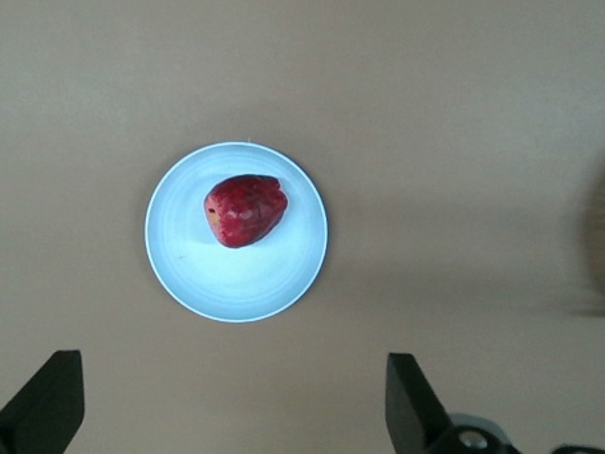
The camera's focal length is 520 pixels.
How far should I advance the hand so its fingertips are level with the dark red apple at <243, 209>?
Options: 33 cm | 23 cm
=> 33 cm
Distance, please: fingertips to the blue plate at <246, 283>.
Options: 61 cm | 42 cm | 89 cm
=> 42 cm
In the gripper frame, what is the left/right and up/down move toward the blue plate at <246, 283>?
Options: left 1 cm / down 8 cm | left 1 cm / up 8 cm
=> left 1 cm / down 8 cm
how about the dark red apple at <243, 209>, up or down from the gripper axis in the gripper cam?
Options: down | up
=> up
